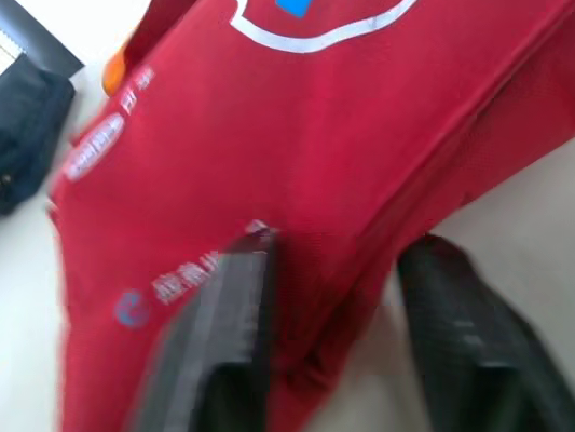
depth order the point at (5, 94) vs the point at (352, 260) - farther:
point at (5, 94)
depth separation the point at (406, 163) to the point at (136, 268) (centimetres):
3.8
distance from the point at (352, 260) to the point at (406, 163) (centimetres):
2.2
